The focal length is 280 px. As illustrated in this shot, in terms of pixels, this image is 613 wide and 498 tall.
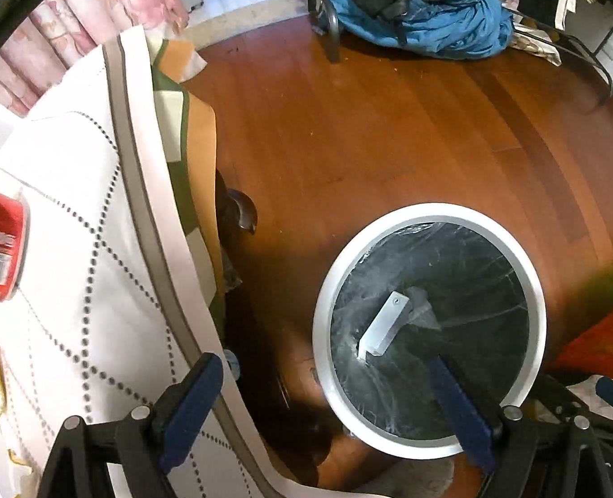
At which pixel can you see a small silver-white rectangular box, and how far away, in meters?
(383, 327), 0.434 meters

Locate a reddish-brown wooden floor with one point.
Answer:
(389, 143)

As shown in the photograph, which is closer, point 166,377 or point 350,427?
point 166,377

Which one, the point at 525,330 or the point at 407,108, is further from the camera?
the point at 407,108

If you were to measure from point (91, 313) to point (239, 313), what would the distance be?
44.1 cm

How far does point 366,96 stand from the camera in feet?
2.04

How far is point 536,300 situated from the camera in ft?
0.69

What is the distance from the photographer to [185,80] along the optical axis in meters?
0.73

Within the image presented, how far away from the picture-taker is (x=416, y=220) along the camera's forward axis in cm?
25.1

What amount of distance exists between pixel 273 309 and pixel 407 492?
0.44 meters

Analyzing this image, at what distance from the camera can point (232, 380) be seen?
190mm

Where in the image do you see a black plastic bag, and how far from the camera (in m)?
(430, 332), 0.430 m

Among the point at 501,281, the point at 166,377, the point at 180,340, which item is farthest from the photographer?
the point at 501,281

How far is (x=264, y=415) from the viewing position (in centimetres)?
46.4

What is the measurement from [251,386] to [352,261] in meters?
0.38

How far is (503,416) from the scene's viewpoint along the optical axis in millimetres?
55

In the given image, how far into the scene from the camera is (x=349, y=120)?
606mm

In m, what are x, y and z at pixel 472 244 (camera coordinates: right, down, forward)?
(0.184, -0.009, 0.268)

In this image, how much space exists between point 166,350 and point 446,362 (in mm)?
138

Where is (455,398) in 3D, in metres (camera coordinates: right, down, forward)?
(0.051, 0.051, 0.074)
